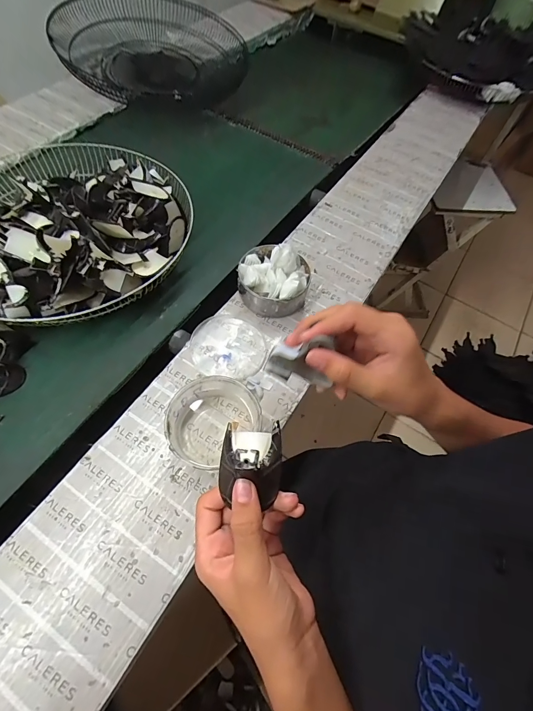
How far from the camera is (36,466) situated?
1.482 feet

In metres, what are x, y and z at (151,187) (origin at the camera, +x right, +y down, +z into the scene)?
(-0.206, -0.302, 0.601)

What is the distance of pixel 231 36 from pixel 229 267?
0.92 meters

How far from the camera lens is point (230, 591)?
235mm

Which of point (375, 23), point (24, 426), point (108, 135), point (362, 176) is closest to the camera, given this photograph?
point (24, 426)

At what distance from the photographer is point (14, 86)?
4.794 feet

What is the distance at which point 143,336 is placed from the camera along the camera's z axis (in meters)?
0.56

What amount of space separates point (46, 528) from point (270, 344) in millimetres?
379

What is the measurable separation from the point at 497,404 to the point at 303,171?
1.17 metres

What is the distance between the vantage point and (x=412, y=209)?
29.80 inches

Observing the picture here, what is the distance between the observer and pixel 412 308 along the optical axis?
1.77m

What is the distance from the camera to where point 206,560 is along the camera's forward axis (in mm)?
252

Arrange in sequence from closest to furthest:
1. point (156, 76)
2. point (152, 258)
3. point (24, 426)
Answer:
point (24, 426)
point (152, 258)
point (156, 76)

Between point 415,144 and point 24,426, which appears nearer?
point 24,426

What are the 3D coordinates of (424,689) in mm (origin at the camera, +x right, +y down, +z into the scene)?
(91, 191, 191)

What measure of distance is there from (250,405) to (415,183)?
0.72 metres

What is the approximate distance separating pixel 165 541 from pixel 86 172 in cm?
75.3

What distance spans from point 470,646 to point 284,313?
456mm

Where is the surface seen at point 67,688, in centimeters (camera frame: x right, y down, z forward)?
(-19.9, 33.2, 33.4)

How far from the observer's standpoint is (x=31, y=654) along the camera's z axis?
344 millimetres

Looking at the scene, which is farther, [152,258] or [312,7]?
[312,7]

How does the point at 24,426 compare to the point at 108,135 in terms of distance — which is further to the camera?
the point at 108,135

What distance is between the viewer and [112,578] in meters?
0.38
